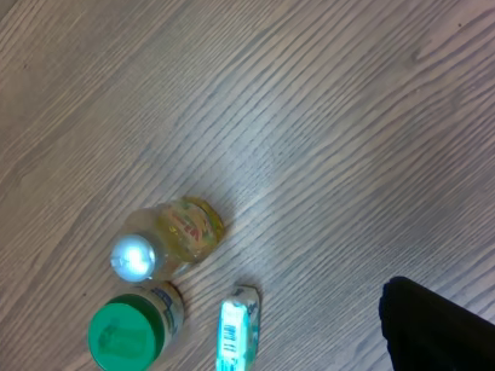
Prompt: Where along the depth axis is the green packet at 239,317, counting from the camera?
Response: About 34.4 centimeters

Prompt: So is the green packet at 239,317 left of the fingers, or right of them?
Response: Right

Prompt: For pointing straight at the green packet at 239,317, is the needed shift up or down in the camera frame?
Response: Down

